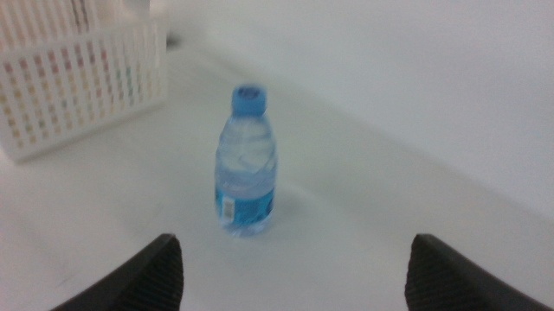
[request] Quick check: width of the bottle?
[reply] I'd estimate 6.2 cm.
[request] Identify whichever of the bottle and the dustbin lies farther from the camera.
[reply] The dustbin is further away.
